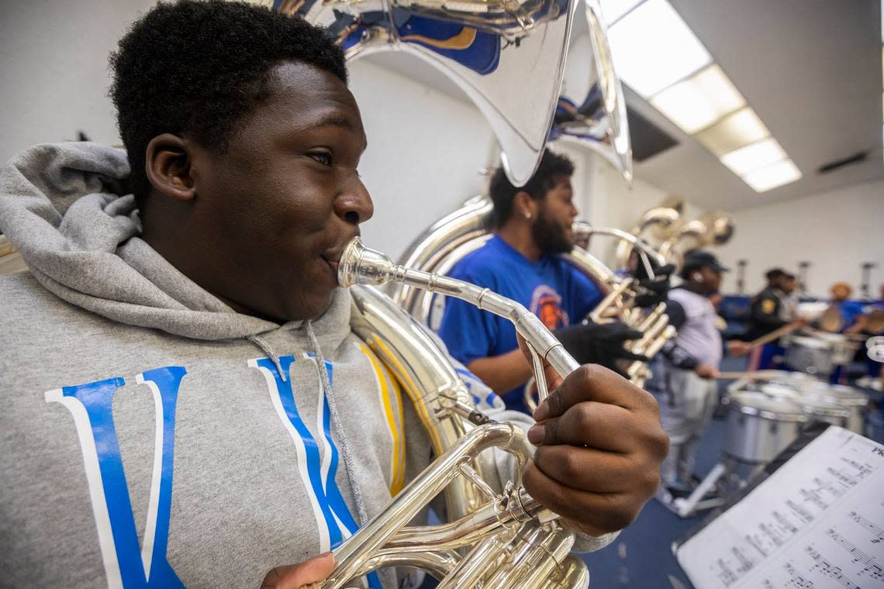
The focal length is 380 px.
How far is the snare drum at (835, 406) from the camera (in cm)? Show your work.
Edge pixels: (802, 388), (867, 408)
Real size ≈ 28.3 cm
Size in the image = √((867 - 802)² + (408 - 388)²) = 68 px
Depth = focal length × real size / size in the image = 380 × 28.3 / 68 = 158.1 cm
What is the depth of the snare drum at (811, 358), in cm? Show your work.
Edge pixels: (784, 356), (832, 356)
Real size ≈ 36.1 cm
Size in the image = 832 - 784 = 48 px
Depth = focal length × real size / size in the image = 380 × 36.1 / 48 = 285.8 cm
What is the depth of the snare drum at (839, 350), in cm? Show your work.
Edge pixels: (815, 334), (852, 360)
Real size ≈ 33.7 cm
Size in the image = √((852 - 815)² + (360 - 334)²) = 45 px
Depth = focal length × real size / size in the image = 380 × 33.7 / 45 = 284.6 cm
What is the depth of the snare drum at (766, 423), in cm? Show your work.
Edge pixels: (726, 422), (808, 422)
Real size ≈ 32.1 cm
Size in the image = 808 - 726 = 82 px
Depth = focal length × real size / size in the image = 380 × 32.1 / 82 = 148.8 cm
